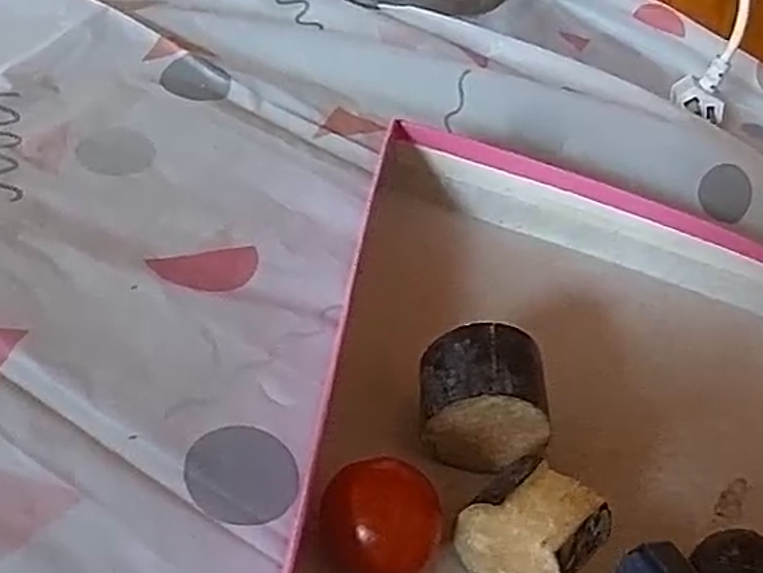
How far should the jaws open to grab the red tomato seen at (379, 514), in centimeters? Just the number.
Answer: 3
